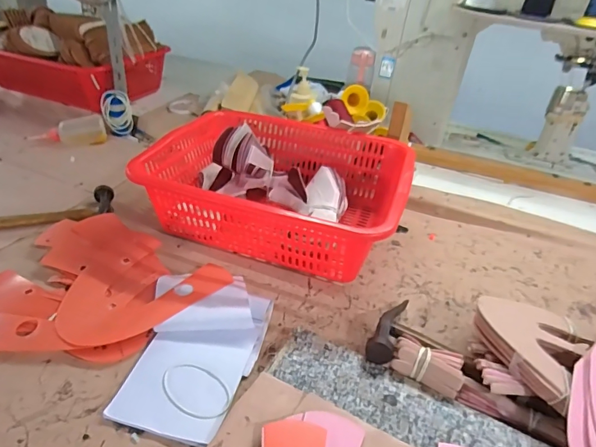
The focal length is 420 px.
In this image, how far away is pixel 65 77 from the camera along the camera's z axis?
1.088 m

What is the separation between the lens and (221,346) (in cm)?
52.5

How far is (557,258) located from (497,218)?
0.405 feet

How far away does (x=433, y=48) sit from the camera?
3.005 feet

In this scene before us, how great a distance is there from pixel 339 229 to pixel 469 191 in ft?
1.457

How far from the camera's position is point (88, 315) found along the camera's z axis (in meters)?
0.539

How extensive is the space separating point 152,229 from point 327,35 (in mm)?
619

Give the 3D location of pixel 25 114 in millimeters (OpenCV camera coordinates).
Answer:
(-685, -273, 1047)

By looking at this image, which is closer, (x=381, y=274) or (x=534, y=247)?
(x=381, y=274)

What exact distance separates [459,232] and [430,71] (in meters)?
0.374

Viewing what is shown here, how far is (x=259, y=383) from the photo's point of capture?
0.484 metres

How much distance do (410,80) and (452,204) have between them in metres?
0.309

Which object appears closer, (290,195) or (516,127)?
(290,195)

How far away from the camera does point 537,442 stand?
1.509 ft

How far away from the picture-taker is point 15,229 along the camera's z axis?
2.194 ft

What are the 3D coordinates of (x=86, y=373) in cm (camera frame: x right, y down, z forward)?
(-24.8, 17.7, 49.1)

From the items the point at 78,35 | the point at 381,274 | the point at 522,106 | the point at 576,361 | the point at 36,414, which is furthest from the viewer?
the point at 522,106

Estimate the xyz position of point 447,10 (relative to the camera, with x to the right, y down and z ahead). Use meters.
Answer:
(0.312, -0.443, 0.882)

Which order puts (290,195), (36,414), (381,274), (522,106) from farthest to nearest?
(522,106) → (290,195) → (381,274) → (36,414)

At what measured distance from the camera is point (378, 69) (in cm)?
98.3

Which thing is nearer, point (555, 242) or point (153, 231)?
point (153, 231)

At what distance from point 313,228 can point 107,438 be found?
0.345 metres

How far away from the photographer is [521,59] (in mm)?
1822
